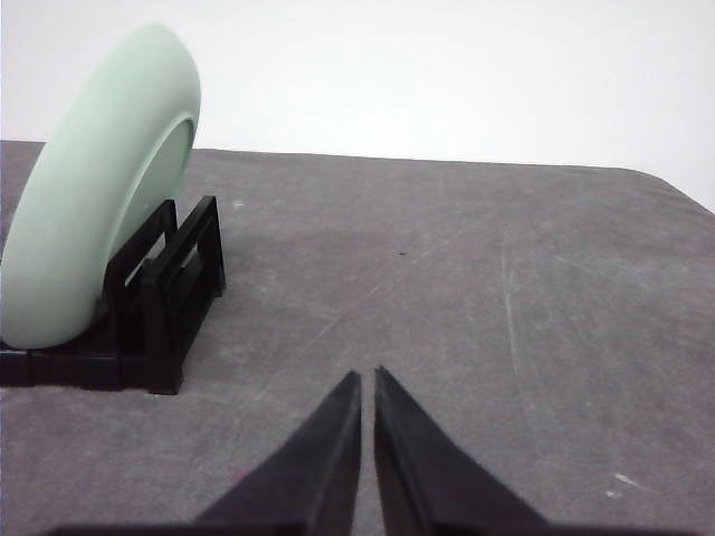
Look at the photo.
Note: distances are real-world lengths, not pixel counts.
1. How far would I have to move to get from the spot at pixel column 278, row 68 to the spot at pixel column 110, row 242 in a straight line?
Around 0.485 m, point to point.
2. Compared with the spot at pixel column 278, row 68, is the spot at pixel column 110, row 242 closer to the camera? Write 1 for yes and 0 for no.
1
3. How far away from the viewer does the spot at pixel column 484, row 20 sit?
Roughly 0.638 m.
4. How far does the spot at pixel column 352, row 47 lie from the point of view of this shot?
0.651 m, roughly.
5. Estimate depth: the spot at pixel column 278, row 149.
I'd estimate 0.712 m.
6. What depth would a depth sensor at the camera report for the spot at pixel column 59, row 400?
Around 0.288 m.
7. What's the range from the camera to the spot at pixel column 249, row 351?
Estimated at 0.334 m.
